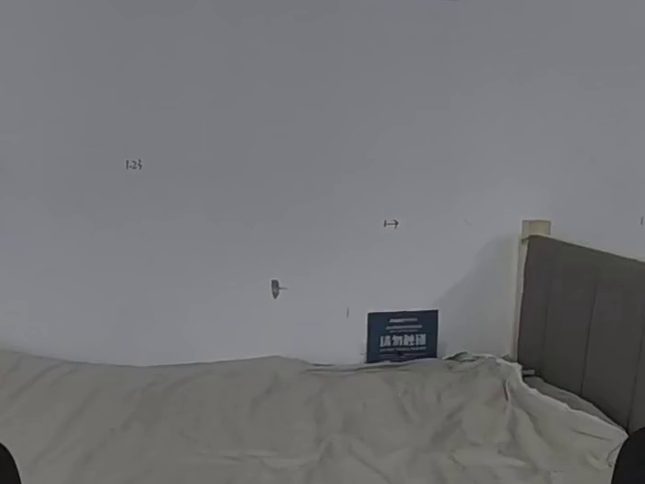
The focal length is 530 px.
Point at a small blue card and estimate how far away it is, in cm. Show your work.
Pixel: (395, 334)
Opposite edges: (367, 337), (437, 334)
Size in pixels = sqrt((437 - 367)^2 + (337 - 334)^2) = 70 px
True size: about 17.5 cm
Depth = focal length * true size / size in pixels = 530 * 17.5 / 70 = 132.5 cm
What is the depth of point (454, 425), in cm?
82.5
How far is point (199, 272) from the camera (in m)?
1.196
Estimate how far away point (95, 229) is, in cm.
117.1
